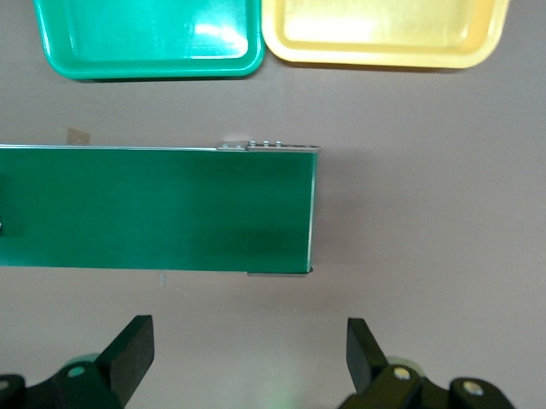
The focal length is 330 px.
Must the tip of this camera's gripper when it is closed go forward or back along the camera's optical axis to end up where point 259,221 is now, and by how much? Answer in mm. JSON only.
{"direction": "forward", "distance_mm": 228}

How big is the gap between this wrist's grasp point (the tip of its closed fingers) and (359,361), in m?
0.058

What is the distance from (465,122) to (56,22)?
50.7 cm

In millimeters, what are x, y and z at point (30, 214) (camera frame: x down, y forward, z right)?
(10, 387, -290)

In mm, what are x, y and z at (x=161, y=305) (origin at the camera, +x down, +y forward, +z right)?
(154, 508, -175)

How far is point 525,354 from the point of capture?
53.2 cm

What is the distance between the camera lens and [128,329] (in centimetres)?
13.4

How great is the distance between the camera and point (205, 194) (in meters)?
0.380

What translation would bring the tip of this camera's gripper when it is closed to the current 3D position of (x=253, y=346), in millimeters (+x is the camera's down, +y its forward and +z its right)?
(167, 367, -24)

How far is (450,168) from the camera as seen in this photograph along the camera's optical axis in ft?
1.434

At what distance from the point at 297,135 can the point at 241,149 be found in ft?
0.306

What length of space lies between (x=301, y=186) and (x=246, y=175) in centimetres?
6.4

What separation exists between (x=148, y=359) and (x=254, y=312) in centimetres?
38.0

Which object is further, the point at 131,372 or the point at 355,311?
the point at 355,311

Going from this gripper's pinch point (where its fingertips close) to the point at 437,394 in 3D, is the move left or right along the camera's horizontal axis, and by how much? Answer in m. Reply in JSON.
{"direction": "right", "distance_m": 0.061}

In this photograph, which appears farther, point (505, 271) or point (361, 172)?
point (505, 271)

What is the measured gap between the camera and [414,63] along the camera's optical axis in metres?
0.375

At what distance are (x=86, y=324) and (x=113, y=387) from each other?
491 mm

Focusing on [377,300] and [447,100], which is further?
[377,300]

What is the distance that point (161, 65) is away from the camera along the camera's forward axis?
0.389m

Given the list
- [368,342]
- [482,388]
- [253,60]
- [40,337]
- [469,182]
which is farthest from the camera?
[40,337]

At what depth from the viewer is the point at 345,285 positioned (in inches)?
19.44

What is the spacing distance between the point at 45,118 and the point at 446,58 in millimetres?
498

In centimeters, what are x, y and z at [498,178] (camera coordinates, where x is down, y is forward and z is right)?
(-3.7, 44.0, 30.1)

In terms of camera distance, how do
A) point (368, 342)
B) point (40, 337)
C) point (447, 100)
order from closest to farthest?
point (368, 342)
point (447, 100)
point (40, 337)

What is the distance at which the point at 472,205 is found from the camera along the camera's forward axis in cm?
45.3

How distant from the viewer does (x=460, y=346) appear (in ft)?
1.733
